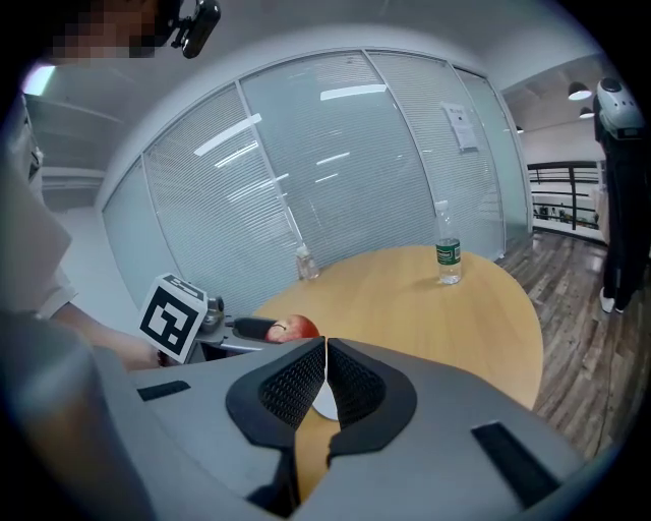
### Taking depth into account, what's the distance between the spot at pixel (360, 126) and the apple @ (295, 328) (cm)? Return JSON.
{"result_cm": 123.7}

### Tell me how far into the scene the spot at pixel (449, 228) sits, measured from the camera. I need it in cm. Return JSON.
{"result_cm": 31.7}

### The apple @ (295, 328) — depth (cm)? Return JSON.
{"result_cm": 19.5}

### Judge whether the spot at pixel (213, 164) lies more than 38 cm away from the camera. Return JSON.
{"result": true}

### Work out how far the spot at pixel (305, 353) is from the camera's viewpoint. I need it in cm. Return JSON.
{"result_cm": 8.2}

